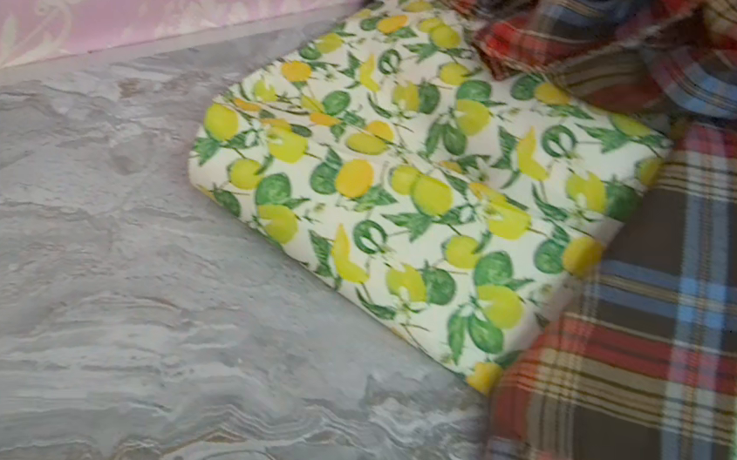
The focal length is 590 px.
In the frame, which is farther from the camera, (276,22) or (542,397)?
(276,22)

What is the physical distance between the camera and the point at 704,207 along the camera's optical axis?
341mm

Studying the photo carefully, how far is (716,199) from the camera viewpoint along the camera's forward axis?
0.342 metres

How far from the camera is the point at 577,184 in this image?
361 millimetres

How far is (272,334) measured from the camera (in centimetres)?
33.7

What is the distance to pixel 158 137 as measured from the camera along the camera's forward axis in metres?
0.397

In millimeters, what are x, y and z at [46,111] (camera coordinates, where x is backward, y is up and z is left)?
(-393, 80, 236)

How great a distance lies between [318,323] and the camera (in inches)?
13.66

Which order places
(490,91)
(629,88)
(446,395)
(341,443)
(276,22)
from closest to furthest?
(341,443), (446,395), (629,88), (490,91), (276,22)

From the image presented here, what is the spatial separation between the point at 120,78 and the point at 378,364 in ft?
0.902

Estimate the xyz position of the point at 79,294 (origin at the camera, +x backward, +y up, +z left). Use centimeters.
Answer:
(-32.7, -3.6, 17.1)

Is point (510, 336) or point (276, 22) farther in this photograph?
point (276, 22)

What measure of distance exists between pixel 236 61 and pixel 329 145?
0.152 metres

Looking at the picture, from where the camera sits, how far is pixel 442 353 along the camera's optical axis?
33.8cm

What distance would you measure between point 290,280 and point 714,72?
25.2 centimetres

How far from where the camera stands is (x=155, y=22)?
1.511 ft

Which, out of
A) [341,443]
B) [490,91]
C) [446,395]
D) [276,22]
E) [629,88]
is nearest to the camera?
[341,443]

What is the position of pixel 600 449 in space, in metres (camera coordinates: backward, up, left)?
(-0.319, -0.099, -0.109)

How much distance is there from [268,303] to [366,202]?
0.081 m

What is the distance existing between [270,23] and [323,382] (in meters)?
0.305

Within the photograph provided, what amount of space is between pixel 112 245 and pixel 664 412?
0.312m

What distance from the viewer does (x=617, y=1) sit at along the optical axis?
1.157ft

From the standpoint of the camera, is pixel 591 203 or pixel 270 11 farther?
pixel 270 11
